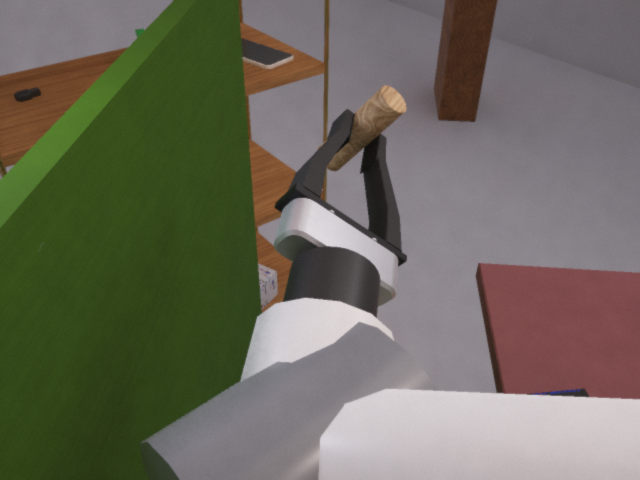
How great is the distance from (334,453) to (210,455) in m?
0.047

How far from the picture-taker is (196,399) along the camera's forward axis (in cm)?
60.7

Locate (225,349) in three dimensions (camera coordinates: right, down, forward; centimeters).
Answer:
(-11.7, 13.5, 73.2)

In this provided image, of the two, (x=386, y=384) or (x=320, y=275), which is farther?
(x=320, y=275)

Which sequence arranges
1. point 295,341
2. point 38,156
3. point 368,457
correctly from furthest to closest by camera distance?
point 38,156 → point 295,341 → point 368,457

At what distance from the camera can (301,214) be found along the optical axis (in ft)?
1.113

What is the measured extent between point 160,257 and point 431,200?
1926 mm

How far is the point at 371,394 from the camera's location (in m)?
0.248

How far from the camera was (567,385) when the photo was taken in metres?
0.703

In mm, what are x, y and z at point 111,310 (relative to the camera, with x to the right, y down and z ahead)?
(-134, 45, 382)

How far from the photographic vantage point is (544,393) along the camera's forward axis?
66.2 centimetres

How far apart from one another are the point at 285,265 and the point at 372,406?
1.295 metres

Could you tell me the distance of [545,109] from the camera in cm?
295.2

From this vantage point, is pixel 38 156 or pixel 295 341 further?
pixel 38 156

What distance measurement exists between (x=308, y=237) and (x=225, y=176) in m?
0.367

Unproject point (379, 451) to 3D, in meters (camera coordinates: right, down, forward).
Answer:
(0.022, 0.077, 0.217)

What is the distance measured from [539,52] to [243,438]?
3.783 m

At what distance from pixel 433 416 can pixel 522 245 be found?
1.984 m

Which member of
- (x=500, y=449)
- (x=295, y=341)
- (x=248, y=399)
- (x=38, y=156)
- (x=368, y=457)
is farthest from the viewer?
(x=38, y=156)

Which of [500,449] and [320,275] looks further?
[320,275]

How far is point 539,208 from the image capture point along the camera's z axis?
226.7 cm

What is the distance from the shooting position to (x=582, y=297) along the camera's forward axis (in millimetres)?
823

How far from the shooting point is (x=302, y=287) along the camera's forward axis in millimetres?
315
